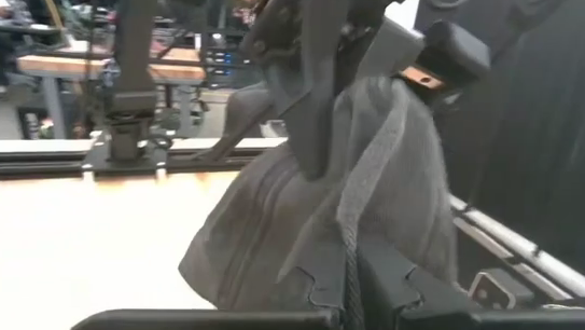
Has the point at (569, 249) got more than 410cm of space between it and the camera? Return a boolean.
False
